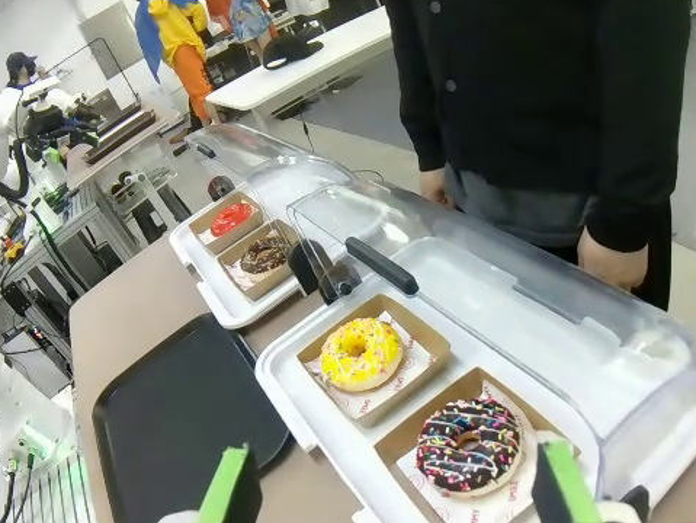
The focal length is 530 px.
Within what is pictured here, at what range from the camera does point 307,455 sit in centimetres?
52.2

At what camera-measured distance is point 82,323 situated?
3.203 feet

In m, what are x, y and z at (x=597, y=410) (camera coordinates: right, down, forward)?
(0.141, 0.083, 0.264)

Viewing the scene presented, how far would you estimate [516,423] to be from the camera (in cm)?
41.9

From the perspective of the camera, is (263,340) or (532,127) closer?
(532,127)

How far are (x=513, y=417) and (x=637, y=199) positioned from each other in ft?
0.816

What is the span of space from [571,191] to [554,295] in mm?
162

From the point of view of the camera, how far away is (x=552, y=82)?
1.681ft

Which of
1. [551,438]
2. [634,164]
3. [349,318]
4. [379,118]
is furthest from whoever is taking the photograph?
[379,118]

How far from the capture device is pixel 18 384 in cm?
86.9

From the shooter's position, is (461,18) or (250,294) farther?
(250,294)

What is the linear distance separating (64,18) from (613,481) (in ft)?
17.655

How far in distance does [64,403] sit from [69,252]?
1246 mm

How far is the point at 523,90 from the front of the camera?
54.3 cm

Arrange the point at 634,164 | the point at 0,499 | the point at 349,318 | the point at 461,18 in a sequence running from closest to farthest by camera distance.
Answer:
the point at 634,164, the point at 461,18, the point at 349,318, the point at 0,499

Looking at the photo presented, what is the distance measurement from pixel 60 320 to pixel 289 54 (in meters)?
1.535

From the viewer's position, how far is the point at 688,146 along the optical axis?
1.889 metres

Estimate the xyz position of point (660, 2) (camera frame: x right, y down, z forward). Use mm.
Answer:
(273, -237, 368)

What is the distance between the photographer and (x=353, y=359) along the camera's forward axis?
22.02 inches

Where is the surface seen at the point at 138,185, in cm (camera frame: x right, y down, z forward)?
(-100.8, -37.5, 237.9)

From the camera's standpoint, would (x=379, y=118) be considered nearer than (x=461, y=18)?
No

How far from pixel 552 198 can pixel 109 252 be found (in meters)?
2.111

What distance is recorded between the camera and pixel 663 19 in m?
0.376
